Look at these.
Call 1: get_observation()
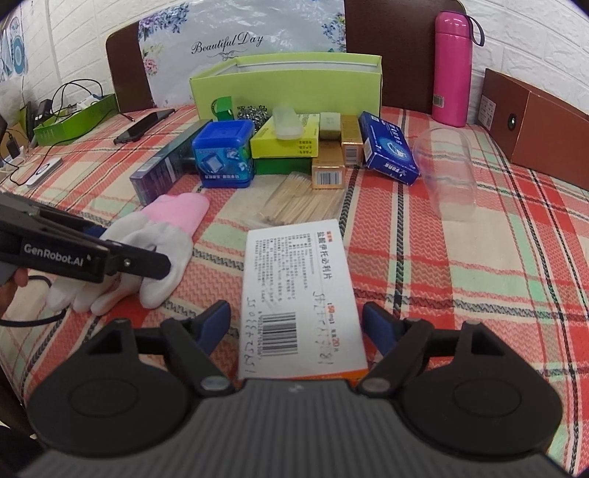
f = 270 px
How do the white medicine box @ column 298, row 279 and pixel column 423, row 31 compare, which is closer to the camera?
The white medicine box @ column 298, row 279.
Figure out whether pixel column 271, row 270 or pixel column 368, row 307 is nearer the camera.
Pixel column 368, row 307.
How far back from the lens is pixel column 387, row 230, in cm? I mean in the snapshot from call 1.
22.4 centimeters.
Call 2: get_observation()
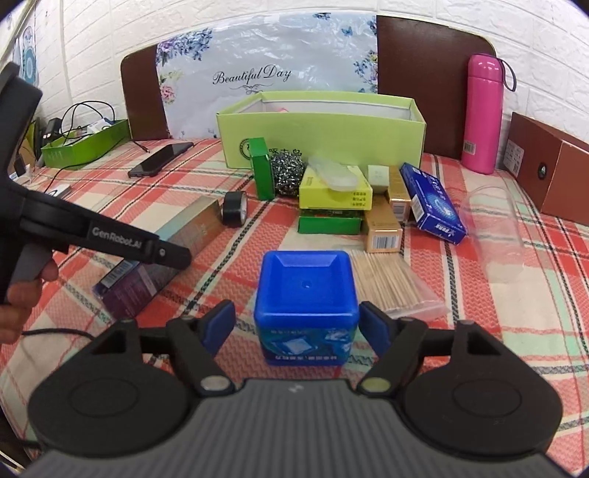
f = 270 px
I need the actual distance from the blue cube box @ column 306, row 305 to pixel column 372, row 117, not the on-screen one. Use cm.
26.1 centimeters.
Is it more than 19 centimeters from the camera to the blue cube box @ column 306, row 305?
No.
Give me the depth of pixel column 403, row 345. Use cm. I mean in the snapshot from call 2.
7.3 centimeters.
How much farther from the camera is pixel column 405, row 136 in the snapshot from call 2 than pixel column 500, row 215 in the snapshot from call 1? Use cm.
7.2 centimeters.
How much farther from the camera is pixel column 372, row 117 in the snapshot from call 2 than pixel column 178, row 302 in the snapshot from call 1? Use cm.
11.4 centimeters.
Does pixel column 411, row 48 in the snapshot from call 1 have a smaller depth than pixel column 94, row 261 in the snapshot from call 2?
No.
